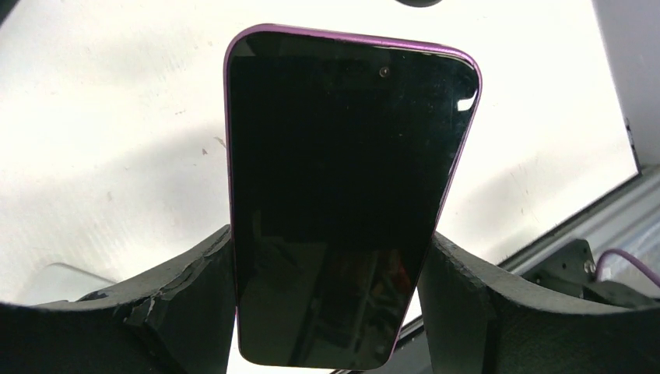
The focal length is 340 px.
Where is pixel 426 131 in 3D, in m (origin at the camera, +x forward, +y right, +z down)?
(0.098, 0.027, -0.017)

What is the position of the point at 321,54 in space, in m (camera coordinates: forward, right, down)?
(0.087, -0.003, -0.035)

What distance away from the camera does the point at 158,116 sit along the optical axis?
0.268 metres

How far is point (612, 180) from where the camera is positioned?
436 mm

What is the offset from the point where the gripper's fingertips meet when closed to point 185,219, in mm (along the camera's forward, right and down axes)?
(126, -120, 5)

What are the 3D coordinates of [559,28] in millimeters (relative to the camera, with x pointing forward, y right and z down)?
(403, 272, -196)

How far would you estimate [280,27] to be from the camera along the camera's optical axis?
0.282 ft

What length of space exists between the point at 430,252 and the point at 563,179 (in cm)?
38.1

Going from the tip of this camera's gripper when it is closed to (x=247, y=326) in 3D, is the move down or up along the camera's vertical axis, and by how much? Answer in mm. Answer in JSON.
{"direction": "down", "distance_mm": 37}

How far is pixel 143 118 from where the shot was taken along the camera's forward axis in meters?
0.265

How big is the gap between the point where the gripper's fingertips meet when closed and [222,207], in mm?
164

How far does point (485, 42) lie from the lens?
0.369 m

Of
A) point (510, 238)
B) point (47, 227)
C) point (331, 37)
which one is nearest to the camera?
point (331, 37)

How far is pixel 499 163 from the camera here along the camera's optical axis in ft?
1.239

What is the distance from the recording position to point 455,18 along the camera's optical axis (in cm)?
35.7

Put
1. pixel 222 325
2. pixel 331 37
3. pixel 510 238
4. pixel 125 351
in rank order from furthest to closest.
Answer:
pixel 510 238 → pixel 222 325 → pixel 331 37 → pixel 125 351

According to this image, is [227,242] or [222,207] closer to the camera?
[227,242]

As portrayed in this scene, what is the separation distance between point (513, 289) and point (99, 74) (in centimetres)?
30.4

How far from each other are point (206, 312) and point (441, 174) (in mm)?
82

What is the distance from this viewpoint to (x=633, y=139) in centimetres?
46.8

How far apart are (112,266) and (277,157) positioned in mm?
231

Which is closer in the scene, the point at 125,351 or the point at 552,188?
the point at 125,351

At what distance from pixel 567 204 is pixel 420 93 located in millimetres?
417

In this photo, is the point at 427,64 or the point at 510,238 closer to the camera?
the point at 427,64

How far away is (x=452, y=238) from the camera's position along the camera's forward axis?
0.359 metres

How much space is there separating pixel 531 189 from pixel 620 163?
0.159 m

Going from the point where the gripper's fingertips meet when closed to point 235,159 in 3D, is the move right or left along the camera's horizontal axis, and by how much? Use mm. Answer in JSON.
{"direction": "left", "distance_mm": 28}
